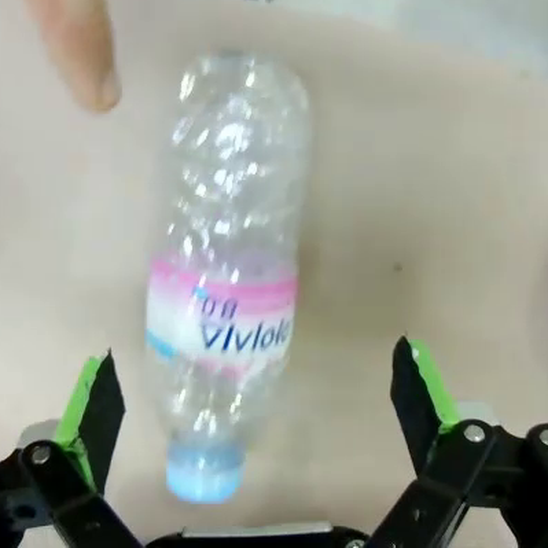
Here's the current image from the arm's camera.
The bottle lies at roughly 15.7 centimeters from the camera.
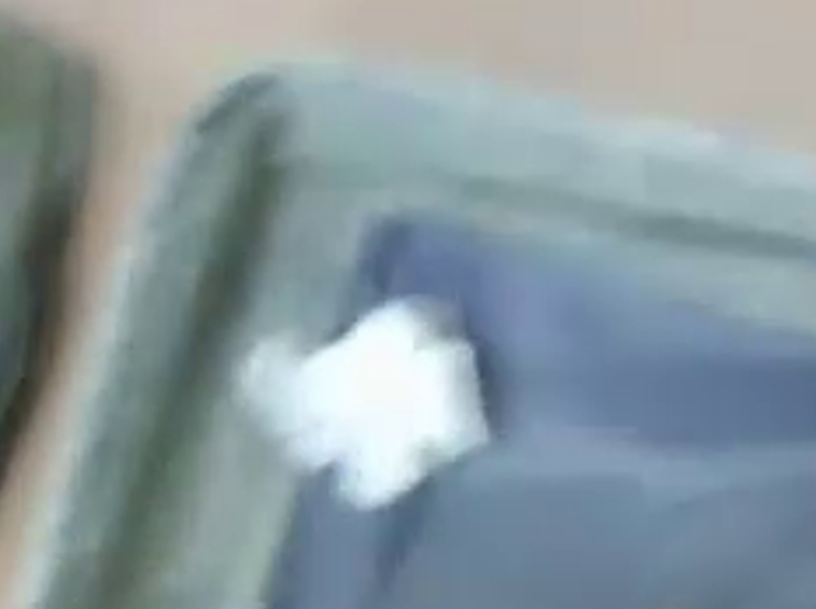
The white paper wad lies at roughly 34.3 centimeters from the camera.
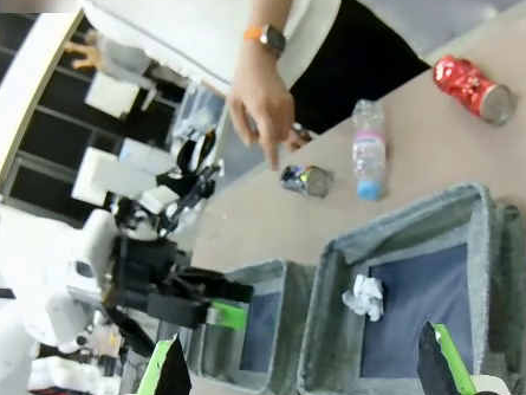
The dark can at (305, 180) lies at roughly 75.4 centimeters from the camera.
